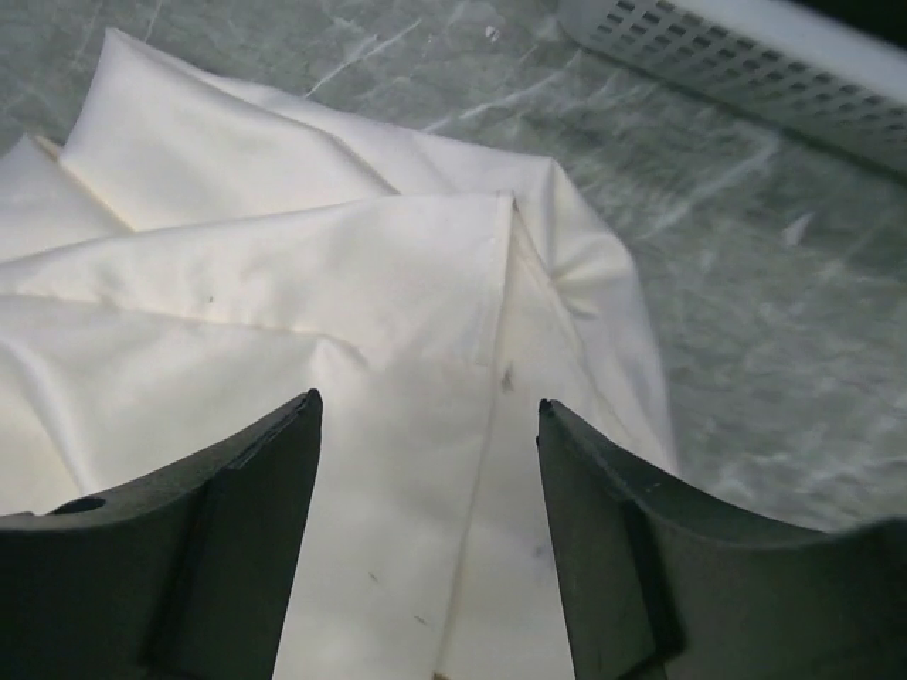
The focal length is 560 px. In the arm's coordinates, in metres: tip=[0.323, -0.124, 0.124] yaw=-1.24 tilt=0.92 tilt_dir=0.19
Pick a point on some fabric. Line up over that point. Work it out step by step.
Fabric: pixel (231, 247)
Spot straight below the gripper: (406, 392)
Error right in the picture ≈ -0.067 m
Error up in the picture ≈ 0.054 m
Picture right, in the arm's axes = (cos(yaw), sin(yaw)) = (cos(-1.24), sin(-1.24)) = (0.325, -0.946)
Picture up, in the arm's axes = (-sin(yaw), cos(yaw)) = (0.946, 0.325)
Move = error right × picture right + error up × picture up = -0.067 × (0.325, -0.946) + 0.054 × (0.946, 0.325) = (0.029, 0.081) m
Target = tip + move = (0.323, -0.124) + (0.029, 0.081) = (0.352, -0.043) m
Distance to move = √(0.029² + 0.081²) = 0.086 m
Lined up already (within 0.02 m)? 0.086 ≥ 0.02, so no
